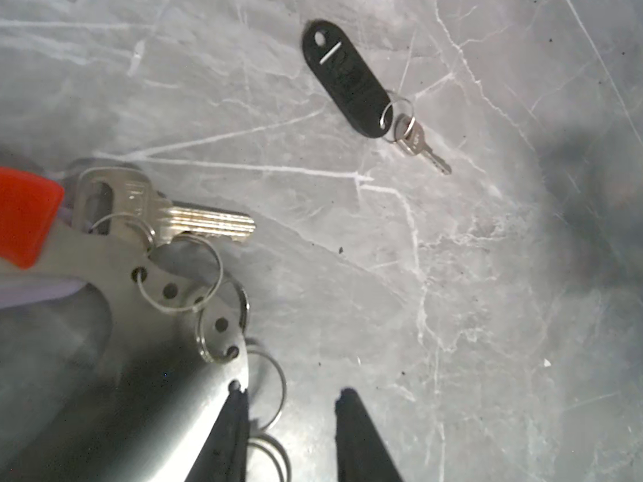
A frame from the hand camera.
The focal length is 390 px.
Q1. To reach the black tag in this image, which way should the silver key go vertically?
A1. up

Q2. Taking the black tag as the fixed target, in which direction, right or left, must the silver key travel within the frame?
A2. right

